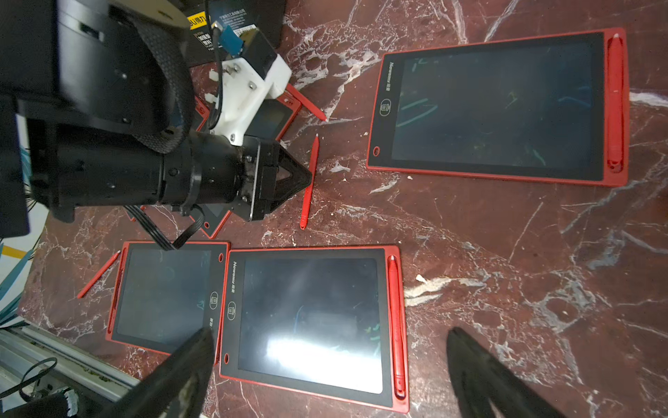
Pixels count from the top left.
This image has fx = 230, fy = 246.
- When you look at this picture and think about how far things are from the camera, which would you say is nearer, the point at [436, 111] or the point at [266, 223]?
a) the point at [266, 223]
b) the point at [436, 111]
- b) the point at [436, 111]
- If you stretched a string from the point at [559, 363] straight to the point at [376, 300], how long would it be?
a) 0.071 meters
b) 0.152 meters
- b) 0.152 meters
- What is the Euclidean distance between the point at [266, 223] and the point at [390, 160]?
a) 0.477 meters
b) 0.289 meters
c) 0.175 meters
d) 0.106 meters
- c) 0.175 meters
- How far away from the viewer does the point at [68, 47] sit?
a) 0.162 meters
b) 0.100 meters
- b) 0.100 meters
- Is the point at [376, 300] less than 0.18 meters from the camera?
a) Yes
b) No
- b) No
